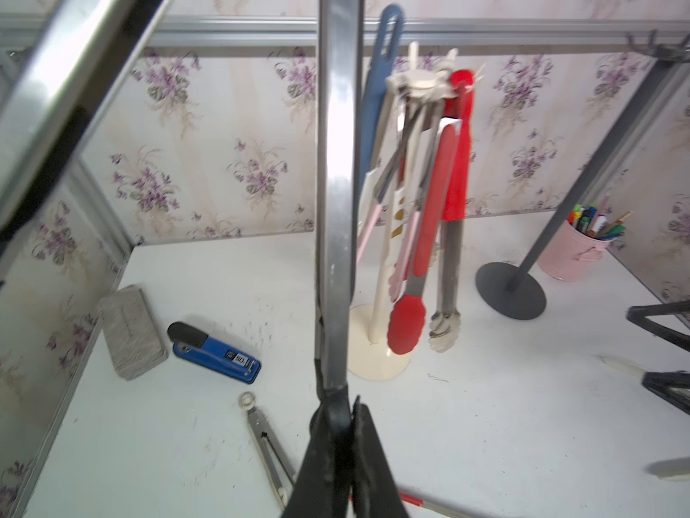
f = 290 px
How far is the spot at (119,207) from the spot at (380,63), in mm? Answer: Roughly 619 mm.
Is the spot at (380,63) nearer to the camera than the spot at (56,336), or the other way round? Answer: The spot at (380,63) is nearer.
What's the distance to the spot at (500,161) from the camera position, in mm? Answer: About 710 mm.
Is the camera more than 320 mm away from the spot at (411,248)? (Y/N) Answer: N
